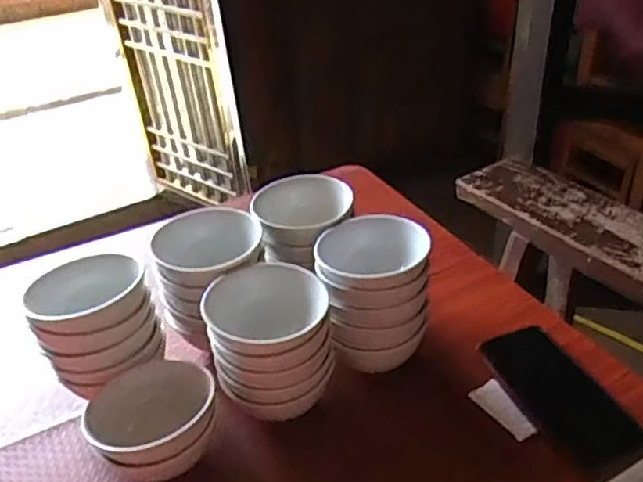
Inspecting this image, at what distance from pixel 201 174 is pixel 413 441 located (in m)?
1.23

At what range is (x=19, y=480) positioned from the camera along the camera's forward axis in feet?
1.71

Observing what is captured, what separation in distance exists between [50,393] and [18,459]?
0.220 feet

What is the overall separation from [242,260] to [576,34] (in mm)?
1309

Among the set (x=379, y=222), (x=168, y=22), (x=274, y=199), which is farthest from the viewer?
(x=168, y=22)

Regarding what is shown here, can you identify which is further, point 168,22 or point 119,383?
point 168,22

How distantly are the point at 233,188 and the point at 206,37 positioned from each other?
14.35 inches

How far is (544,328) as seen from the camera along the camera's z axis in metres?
0.60

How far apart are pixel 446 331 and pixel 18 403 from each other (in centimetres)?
40.9

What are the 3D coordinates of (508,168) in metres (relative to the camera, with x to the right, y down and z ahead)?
(0.289, -0.111, 0.944)

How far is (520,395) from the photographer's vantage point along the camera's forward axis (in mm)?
531

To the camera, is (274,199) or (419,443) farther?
(274,199)

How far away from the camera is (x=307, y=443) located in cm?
51.5

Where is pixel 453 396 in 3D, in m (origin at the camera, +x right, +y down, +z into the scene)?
(0.119, 0.140, 0.542)

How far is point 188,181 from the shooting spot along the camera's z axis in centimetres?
167.1

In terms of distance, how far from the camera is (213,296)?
19.91 inches

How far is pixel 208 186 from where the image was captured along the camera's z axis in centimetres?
162.4

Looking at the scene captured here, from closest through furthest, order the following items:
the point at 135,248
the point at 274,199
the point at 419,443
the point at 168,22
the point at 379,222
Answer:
the point at 419,443 → the point at 379,222 → the point at 274,199 → the point at 135,248 → the point at 168,22

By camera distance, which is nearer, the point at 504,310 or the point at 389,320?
the point at 389,320

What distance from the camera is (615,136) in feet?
4.72

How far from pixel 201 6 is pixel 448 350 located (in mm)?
1006

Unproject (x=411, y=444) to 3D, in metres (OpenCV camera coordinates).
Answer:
(0.076, 0.172, 0.507)

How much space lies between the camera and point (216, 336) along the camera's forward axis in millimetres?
477
